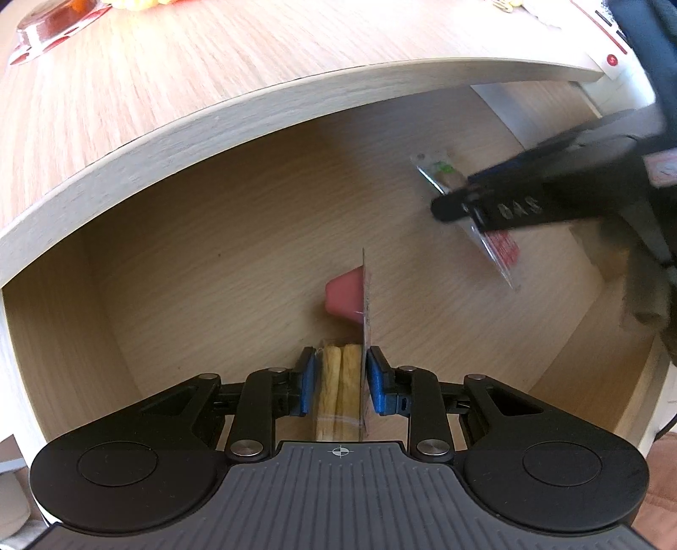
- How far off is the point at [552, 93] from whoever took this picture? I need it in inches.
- The point at [552, 93] has a depth from the camera of 8 inches.
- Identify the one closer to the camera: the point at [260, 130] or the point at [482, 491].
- In the comparison between the point at [260, 130] and the point at [482, 491], the closer to the camera is the point at [482, 491].
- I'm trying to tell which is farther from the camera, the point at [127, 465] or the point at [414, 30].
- Ranking the point at [127, 465] and the point at [414, 30] by depth, the farther comes out as the point at [414, 30].
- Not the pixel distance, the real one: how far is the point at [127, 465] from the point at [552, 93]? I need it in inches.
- The point at [552, 93] lies at a distance from the point at [127, 465] of about 15 inches.
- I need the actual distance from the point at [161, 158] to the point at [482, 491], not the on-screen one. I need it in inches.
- The real-world distance between the point at [161, 158] and the point at [482, 491] is approximately 4 inches.
